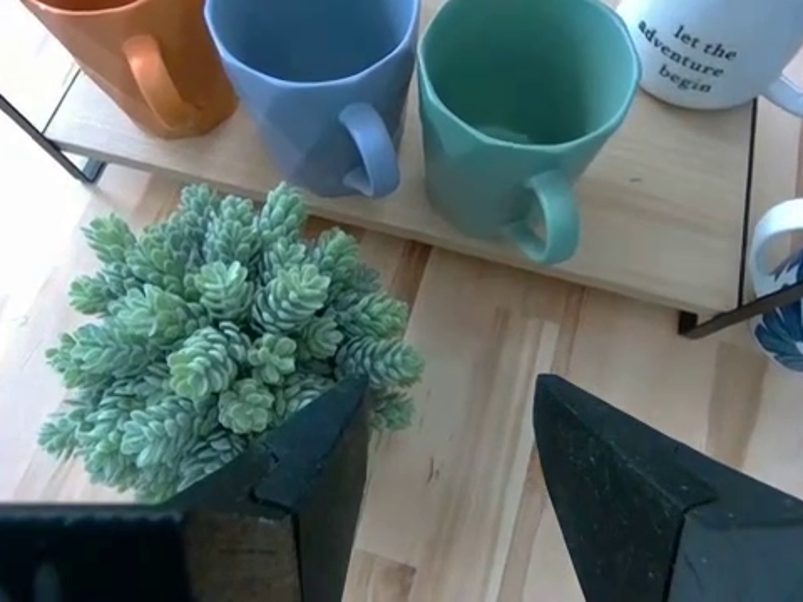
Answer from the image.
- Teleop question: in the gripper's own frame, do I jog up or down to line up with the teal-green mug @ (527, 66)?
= up
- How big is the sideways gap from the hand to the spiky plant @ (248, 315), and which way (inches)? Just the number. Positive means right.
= -3
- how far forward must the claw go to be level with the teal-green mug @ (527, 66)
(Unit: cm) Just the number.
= 19
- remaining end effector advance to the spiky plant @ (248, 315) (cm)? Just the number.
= 9
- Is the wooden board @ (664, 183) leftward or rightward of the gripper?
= right
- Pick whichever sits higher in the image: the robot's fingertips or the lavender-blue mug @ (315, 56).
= The lavender-blue mug @ (315, 56)
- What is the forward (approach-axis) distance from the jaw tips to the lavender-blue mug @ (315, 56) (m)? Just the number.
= 0.22
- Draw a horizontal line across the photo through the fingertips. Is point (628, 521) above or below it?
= Below
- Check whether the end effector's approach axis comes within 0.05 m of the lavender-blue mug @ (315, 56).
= No
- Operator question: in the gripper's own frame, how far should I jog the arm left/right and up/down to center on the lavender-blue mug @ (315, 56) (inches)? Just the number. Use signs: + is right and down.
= [-2, -3]
